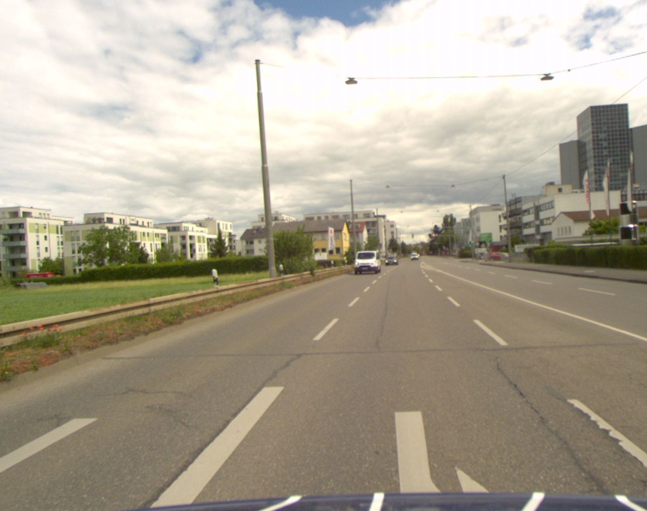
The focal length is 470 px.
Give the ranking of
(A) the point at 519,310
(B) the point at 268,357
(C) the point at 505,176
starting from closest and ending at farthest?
(B) the point at 268,357, (A) the point at 519,310, (C) the point at 505,176

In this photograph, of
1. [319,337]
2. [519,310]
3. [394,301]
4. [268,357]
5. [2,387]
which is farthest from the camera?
[394,301]

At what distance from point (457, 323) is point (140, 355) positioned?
21.6ft

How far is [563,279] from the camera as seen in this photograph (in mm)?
24315

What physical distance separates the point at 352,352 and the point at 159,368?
3066 millimetres

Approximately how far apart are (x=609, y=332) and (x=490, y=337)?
2362mm

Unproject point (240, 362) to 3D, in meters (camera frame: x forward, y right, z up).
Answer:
(7.84, -1.26, -1.73)

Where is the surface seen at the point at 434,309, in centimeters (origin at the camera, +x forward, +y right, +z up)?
(1380, 340, -161)

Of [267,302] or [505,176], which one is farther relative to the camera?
[505,176]

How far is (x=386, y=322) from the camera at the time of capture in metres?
11.4

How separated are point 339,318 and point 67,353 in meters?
6.34

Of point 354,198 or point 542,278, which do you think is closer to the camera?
point 542,278

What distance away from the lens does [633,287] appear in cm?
1804

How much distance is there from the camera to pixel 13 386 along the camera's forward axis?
6378mm

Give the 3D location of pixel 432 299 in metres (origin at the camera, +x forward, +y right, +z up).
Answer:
(16.65, 4.03, -1.59)

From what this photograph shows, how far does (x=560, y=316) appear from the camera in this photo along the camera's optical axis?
36.2 ft

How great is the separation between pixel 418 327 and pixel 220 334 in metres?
4.42

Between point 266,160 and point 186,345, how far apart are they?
44.4 ft

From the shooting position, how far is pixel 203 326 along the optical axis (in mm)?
12068

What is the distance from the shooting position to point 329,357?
7812 mm

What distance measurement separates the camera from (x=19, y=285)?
3004 inches

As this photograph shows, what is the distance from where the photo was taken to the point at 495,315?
11.6 m

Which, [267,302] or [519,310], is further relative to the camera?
[267,302]
